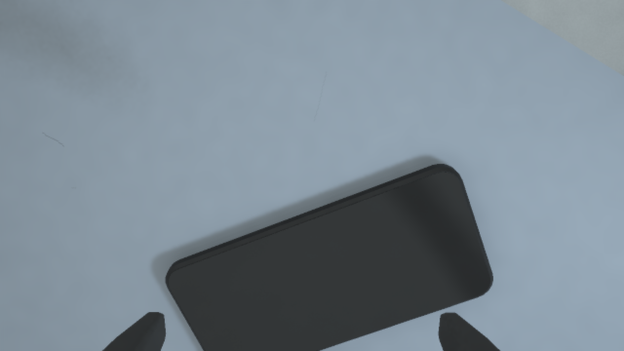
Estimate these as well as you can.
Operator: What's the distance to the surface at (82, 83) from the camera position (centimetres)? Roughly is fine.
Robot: 22
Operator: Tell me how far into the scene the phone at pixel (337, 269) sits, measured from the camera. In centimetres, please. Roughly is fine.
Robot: 24
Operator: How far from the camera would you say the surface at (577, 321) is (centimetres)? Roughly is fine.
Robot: 26
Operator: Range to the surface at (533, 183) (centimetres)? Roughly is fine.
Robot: 24
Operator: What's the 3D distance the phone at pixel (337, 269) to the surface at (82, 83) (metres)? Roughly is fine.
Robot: 0.15
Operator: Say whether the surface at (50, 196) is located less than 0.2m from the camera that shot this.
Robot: No
